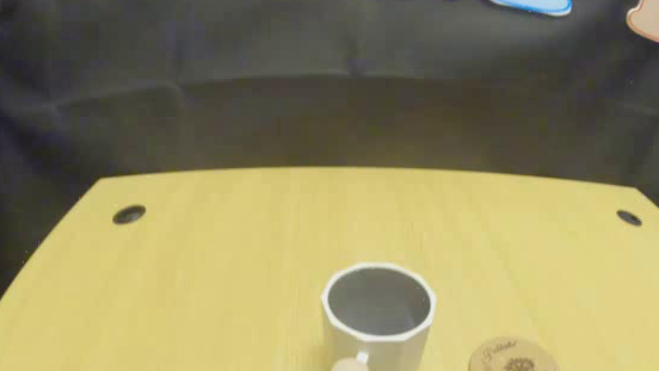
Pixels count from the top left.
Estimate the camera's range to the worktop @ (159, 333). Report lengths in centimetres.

about 35.9 cm

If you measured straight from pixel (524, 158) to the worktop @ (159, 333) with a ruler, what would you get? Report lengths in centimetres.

about 73.3 cm

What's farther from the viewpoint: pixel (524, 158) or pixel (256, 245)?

pixel (524, 158)

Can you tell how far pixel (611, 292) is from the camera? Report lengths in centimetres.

about 39.2 cm

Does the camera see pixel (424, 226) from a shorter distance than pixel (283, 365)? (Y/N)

N

